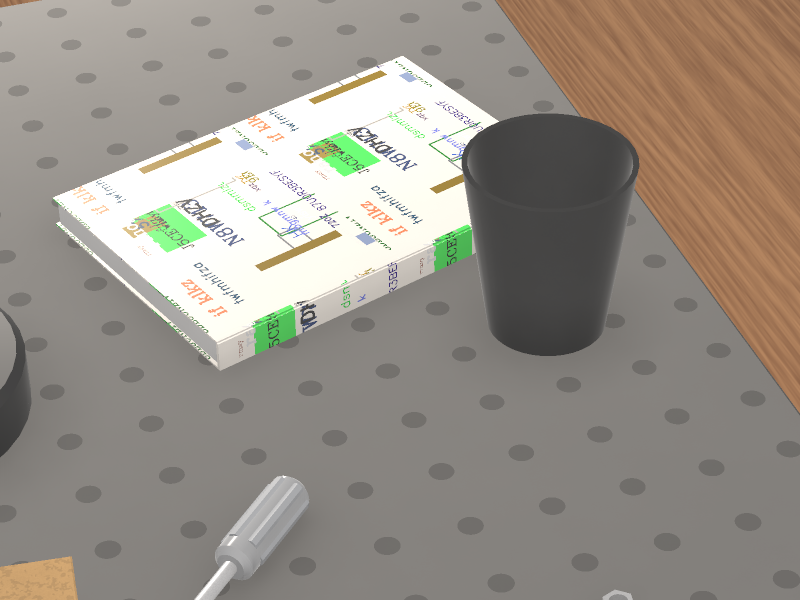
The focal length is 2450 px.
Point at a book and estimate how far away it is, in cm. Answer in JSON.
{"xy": [289, 211], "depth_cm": 130.3}
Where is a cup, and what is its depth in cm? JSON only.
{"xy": [548, 250], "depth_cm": 117.8}
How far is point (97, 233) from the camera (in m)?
1.290
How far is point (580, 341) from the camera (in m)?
1.228
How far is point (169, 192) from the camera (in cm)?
131.9
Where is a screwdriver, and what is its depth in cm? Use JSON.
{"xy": [257, 533], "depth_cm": 109.8}
